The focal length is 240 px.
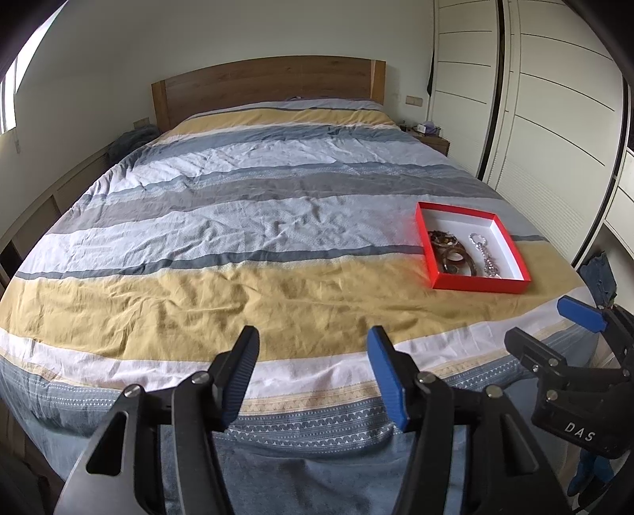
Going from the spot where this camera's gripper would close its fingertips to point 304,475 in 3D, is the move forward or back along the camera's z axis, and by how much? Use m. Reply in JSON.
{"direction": "forward", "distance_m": 0.034}

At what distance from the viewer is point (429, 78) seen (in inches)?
59.02

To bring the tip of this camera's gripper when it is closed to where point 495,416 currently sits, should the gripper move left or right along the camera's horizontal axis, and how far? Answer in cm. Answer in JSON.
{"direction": "right", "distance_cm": 5.7}

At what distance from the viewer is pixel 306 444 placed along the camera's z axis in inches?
7.52

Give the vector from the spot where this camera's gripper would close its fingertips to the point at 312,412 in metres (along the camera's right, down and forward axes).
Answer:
(-0.001, 0.112, 0.084)

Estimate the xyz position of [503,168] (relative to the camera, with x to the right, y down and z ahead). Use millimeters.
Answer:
(1213, -628, 1109)

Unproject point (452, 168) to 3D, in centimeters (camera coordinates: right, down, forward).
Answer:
(52.9, -37.5, 76.3)

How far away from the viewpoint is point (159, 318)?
0.961ft

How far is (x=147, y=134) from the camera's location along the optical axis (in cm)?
140.8

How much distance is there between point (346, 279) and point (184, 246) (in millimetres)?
304

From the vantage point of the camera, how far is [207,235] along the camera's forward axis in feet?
1.437

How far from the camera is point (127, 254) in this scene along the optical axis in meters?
0.399

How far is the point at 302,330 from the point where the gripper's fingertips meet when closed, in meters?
0.170

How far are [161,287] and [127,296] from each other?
7.2 cm

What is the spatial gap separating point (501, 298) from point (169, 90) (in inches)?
89.70

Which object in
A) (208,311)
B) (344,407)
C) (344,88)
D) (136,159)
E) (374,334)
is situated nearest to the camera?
(374,334)

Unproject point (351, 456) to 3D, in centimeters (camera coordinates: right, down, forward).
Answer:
(3.7, 18.7, 18.5)

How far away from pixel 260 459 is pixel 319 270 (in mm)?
278

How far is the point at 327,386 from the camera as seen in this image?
9.45 inches

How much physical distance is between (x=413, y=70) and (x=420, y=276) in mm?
2144

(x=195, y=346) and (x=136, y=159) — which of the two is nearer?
(x=195, y=346)

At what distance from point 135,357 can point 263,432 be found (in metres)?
0.204

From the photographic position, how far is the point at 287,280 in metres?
0.362

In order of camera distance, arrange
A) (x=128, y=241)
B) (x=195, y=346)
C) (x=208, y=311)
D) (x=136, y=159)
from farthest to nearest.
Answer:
(x=136, y=159)
(x=128, y=241)
(x=208, y=311)
(x=195, y=346)

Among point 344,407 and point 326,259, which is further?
point 326,259

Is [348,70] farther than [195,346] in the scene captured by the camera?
Yes

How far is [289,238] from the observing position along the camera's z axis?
437 millimetres
